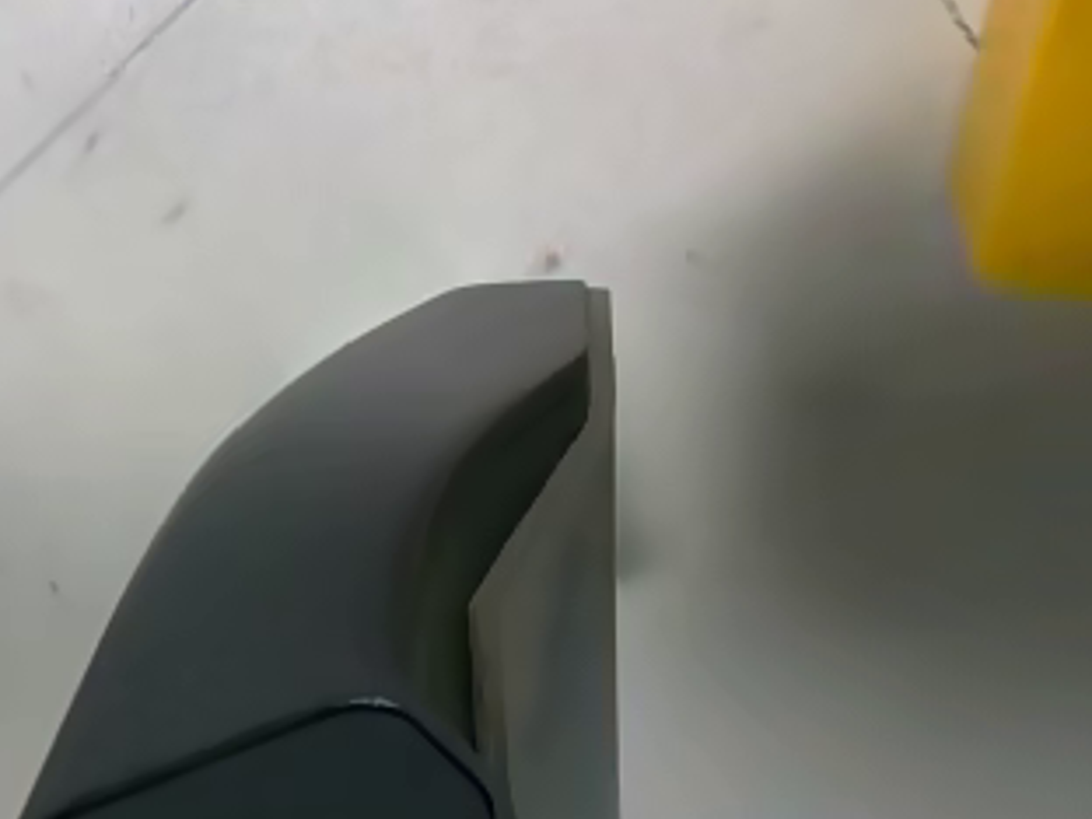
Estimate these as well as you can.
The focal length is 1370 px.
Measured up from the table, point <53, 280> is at 0.0 cm.
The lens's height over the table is 20.4 cm.
